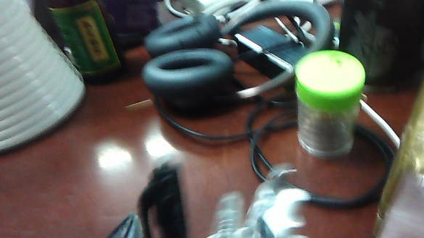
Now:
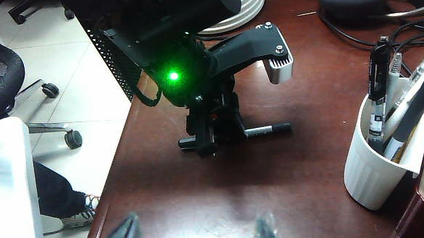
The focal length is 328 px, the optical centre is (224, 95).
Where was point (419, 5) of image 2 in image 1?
[271, 75]
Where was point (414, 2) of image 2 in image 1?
[268, 73]
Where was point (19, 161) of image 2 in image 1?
out of view
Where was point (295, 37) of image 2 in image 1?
[122, 141]
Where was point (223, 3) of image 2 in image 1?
moved
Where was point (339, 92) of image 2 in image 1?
hidden
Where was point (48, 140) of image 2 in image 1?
out of view
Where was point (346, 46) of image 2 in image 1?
[190, 144]
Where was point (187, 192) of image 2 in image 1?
out of view
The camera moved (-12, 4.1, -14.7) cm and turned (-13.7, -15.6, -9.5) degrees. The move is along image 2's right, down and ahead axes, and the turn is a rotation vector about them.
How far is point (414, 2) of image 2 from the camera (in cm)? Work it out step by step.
Same point in image 1: (268, 73)
Lens distortion: small
Without the rotation = (268, 73) rotated by (13.7, 15.6, 9.5) degrees = (380, 3)
Parallax in x = 380 - 414 = -34 px
Pixels from centre = 380 - 224 = 156 px
Depth = (focal length × move right - pixels from centre × move ahead) / parallax = (328 × (-12) - 156 × (-14.7)) / (-34) = (-3936 - (-2293.2)) / (-34) = -1642.8 / (-34) = 48.3 cm
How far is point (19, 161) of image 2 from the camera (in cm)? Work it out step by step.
Same point in image 1: out of view, so can't triangulate
Depth ≈ 45.7 cm
